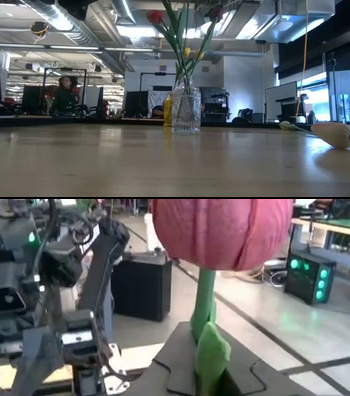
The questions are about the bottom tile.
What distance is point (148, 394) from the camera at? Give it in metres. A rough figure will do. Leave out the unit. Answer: 0.06
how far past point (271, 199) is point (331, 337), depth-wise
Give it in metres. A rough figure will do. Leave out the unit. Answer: 2.57
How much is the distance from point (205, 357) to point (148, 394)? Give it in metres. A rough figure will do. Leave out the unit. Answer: 0.02
